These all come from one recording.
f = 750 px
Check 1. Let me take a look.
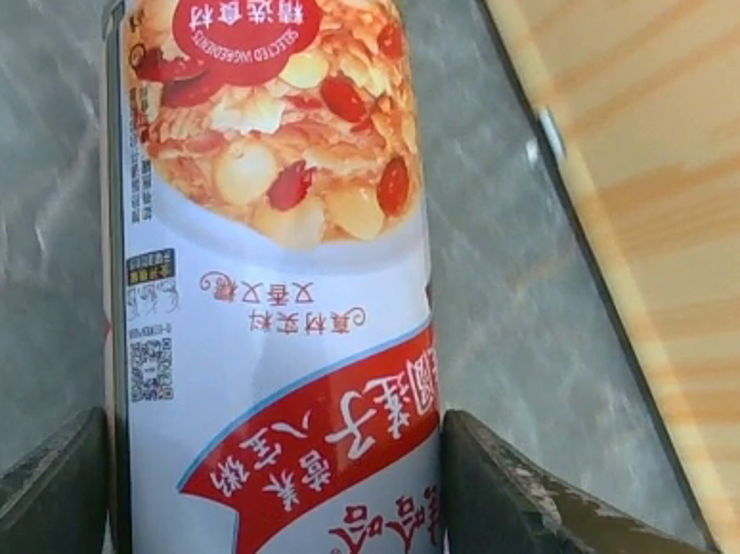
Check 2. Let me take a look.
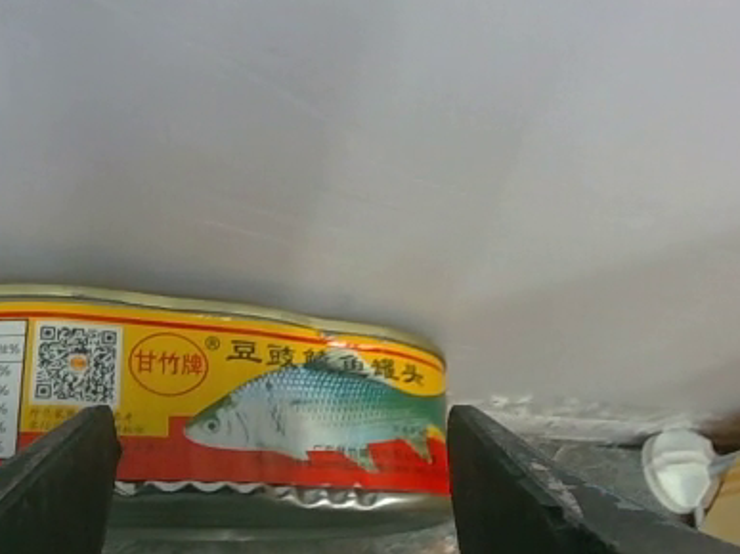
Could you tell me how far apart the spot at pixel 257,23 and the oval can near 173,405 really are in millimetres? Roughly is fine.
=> 82 millimeters.
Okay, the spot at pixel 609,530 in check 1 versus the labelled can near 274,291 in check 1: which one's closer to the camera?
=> The spot at pixel 609,530 in check 1.
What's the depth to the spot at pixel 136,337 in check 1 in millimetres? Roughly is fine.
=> 121 millimeters.
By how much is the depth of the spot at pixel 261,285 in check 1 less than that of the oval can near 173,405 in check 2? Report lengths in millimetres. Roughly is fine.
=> 38 millimeters.
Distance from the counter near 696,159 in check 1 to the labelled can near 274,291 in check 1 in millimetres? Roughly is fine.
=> 113 millimeters.
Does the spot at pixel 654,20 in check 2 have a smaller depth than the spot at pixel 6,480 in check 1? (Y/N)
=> N.
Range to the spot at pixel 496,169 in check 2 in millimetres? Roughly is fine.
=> 149 millimeters.
